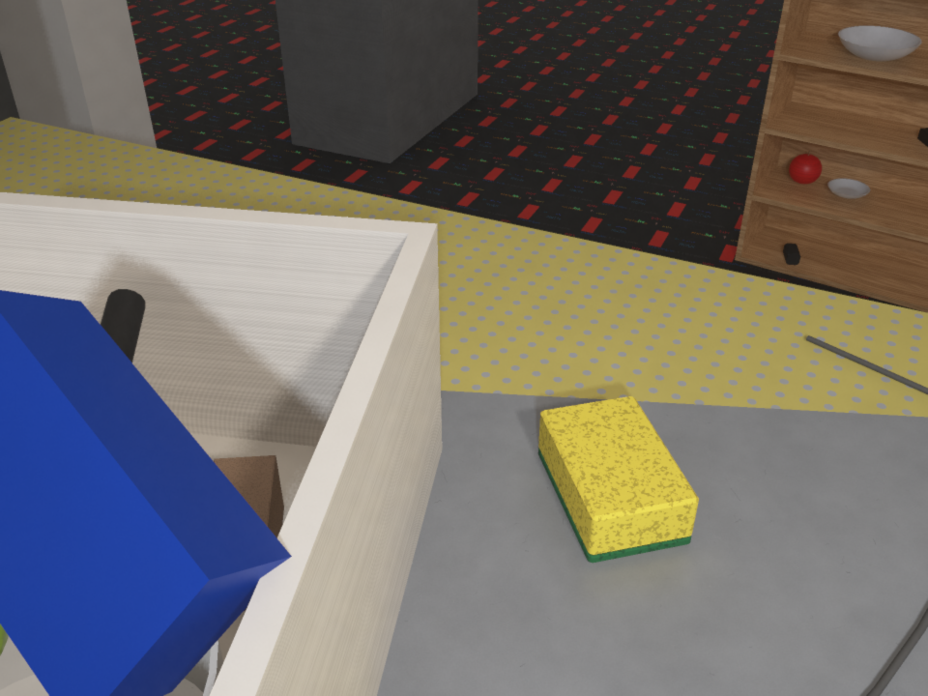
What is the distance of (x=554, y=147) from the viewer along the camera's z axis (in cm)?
256.6

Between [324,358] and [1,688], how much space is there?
9.70 inches

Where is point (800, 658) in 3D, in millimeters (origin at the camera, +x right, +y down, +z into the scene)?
(178, 164, 491)

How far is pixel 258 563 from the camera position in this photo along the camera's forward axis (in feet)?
1.011

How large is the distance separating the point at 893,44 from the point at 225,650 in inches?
70.15

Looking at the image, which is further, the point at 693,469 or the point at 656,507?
the point at 693,469

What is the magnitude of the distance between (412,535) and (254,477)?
9.7 cm

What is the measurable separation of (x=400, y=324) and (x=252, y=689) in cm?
20.6

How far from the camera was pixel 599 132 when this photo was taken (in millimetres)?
2648

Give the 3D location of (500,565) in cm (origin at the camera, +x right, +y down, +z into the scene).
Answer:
(2.1, 12.7, 54.3)

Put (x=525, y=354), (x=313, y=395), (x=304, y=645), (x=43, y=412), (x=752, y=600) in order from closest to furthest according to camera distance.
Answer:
(x=43, y=412), (x=304, y=645), (x=752, y=600), (x=313, y=395), (x=525, y=354)

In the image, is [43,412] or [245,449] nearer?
[43,412]

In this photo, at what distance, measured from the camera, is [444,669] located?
1.594ft

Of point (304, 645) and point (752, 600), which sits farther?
point (752, 600)

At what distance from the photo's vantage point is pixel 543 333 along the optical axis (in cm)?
73.7

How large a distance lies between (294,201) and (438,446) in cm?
41.2

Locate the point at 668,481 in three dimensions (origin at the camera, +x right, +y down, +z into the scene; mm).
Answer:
(120, 78, 546)

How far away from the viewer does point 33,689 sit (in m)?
0.469

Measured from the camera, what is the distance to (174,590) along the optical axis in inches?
11.29

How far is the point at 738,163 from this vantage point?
247.4 cm

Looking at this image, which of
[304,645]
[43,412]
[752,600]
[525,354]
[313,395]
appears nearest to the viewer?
[43,412]

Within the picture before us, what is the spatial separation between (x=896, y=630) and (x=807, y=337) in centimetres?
27.5

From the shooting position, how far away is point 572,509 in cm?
55.9
